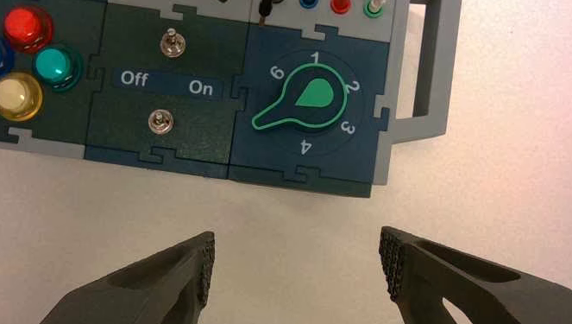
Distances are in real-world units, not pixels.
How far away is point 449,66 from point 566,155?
0.599 feet

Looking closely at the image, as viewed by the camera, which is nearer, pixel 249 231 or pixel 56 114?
pixel 56 114

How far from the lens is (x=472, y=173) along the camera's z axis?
342 mm

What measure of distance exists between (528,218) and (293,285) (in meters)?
0.226

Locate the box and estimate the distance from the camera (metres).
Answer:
(301, 178), 0.248 metres

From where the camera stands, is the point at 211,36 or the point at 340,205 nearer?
the point at 211,36

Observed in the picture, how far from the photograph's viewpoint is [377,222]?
13.17 inches

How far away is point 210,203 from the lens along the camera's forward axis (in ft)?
1.077

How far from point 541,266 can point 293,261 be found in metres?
0.229

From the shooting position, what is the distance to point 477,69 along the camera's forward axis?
0.348m

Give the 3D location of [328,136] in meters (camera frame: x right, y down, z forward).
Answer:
(0.028, -0.017, 0.251)

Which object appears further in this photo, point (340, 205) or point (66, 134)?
point (340, 205)

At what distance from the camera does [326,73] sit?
234 millimetres

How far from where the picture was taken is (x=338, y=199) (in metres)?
0.334

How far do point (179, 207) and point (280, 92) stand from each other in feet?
0.488

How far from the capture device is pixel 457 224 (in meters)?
0.338

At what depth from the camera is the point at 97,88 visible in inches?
9.63

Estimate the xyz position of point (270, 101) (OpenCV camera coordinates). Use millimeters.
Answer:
(-11, -41, 250)
